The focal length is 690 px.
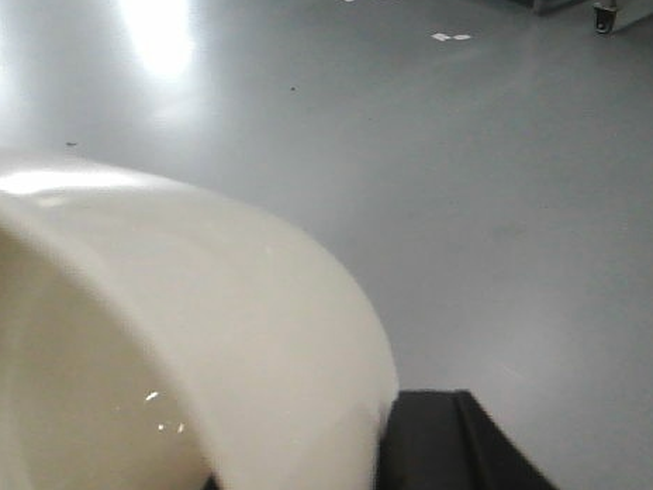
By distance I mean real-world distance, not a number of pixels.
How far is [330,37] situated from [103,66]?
847mm

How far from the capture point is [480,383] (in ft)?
4.312

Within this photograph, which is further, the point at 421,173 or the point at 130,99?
the point at 130,99

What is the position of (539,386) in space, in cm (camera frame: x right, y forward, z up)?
(40.4, 130.2, -26.9)

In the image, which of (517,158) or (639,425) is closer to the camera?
(639,425)

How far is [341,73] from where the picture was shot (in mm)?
2438

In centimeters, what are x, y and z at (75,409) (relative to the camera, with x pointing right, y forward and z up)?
(-6.3, 17.9, -4.1)

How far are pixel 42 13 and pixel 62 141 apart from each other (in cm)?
119.2

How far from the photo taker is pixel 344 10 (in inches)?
114.25

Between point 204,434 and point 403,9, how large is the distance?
9.778 feet

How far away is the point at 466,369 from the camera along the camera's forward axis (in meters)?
1.348

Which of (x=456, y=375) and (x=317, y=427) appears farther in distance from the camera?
(x=456, y=375)

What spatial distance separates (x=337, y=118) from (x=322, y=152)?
0.691ft

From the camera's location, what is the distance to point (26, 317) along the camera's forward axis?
0.571 ft

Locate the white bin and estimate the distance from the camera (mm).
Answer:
(120, 278), 113 mm

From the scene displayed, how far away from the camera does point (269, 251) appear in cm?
13.6

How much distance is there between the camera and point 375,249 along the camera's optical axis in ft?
5.434

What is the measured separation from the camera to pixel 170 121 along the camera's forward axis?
2.230 metres
